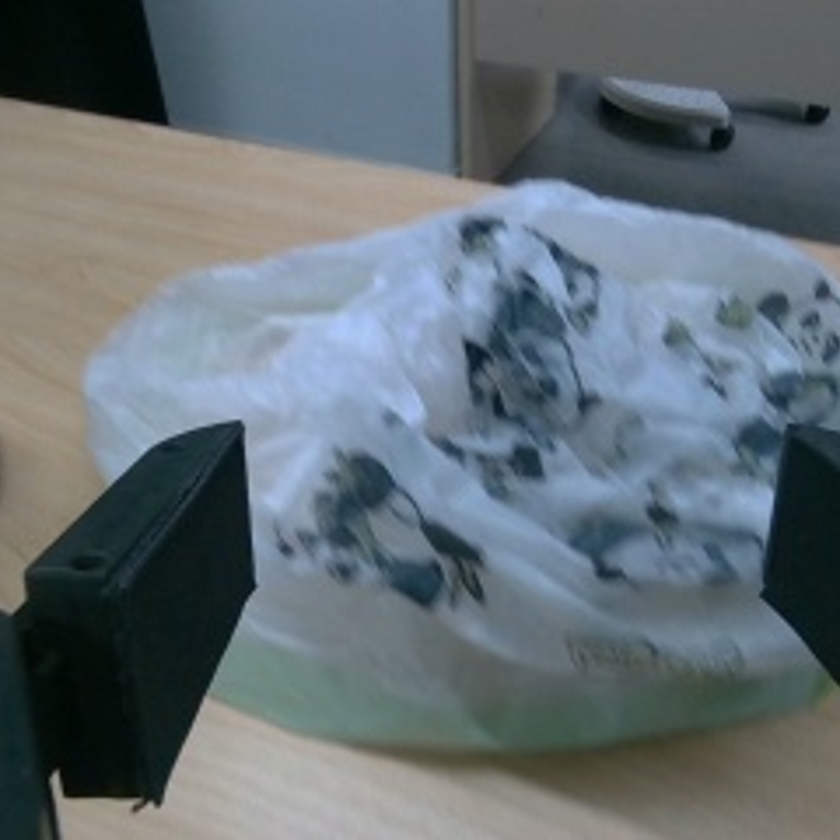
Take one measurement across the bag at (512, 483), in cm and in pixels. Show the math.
Real size ≈ 17.9 cm
Opposite edges: (465, 208), (557, 746)
Apparent size = √((557 − 465)² + (746 − 208)²) = 546 px
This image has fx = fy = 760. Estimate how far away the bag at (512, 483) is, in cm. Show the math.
Depth = focal length × real size / apparent size = 760 × 17.9 / 546 = 24.9 cm
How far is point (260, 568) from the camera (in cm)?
20.8
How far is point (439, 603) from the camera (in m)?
0.192
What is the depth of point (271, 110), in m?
1.721
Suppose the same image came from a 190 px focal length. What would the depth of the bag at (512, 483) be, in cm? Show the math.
Depth = focal length × real size / apparent size = 190 × 17.9 / 546 = 6.2 cm
